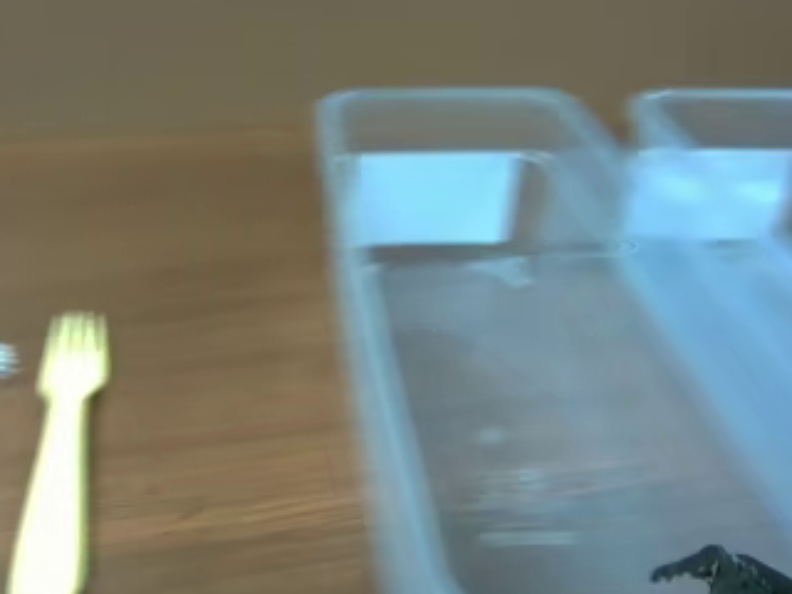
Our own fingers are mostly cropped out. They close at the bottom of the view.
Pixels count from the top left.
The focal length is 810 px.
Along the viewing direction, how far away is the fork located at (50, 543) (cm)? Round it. about 30 centimeters
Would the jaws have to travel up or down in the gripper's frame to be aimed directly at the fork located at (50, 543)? down
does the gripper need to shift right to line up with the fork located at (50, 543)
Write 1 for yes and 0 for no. 0
